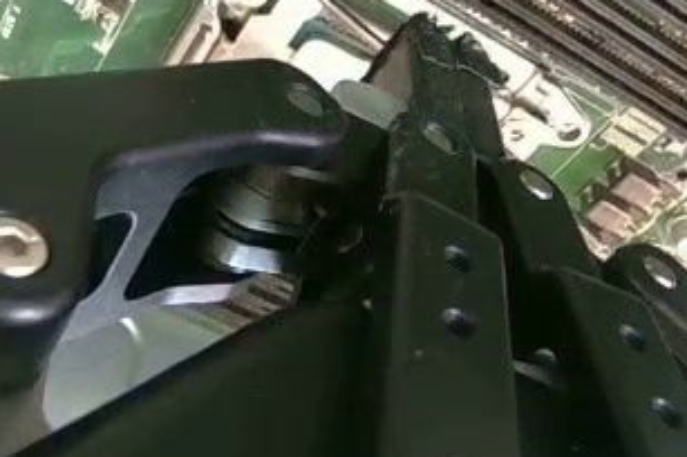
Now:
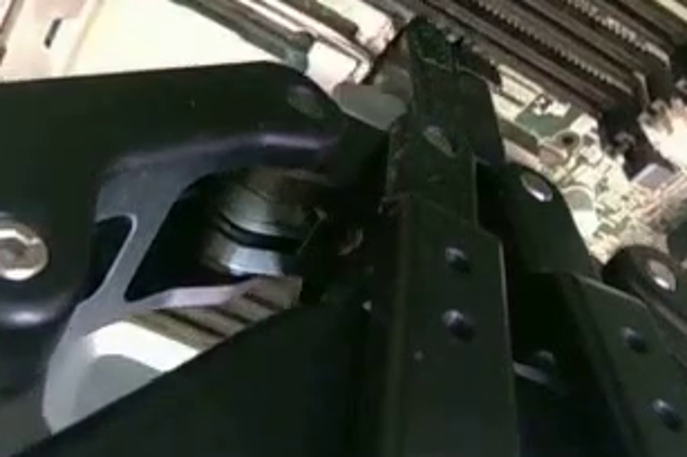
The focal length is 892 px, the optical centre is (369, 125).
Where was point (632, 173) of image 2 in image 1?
out of view
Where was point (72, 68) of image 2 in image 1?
hidden
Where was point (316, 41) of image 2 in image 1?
hidden
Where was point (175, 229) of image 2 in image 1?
on the gripper
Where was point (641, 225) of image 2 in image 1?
out of view
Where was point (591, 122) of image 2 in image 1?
out of view
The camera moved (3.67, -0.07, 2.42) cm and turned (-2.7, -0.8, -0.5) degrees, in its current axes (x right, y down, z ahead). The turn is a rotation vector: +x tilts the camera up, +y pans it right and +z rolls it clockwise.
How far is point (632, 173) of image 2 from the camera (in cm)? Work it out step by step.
In image 1: out of view, so can't triangulate
Estimated depth ≈ 17.2 cm
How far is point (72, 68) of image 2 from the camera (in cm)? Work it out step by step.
In image 1: hidden, so can't triangulate
Estimated depth ≈ 18.0 cm
